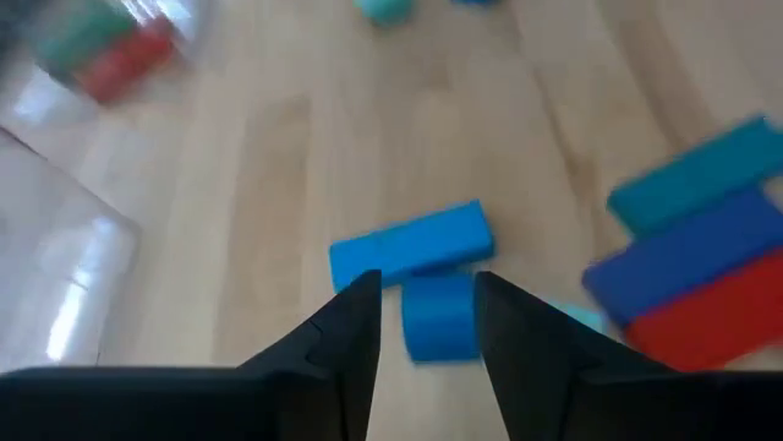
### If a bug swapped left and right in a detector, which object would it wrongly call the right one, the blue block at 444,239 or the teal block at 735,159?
the blue block

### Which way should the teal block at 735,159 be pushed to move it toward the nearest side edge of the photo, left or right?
right

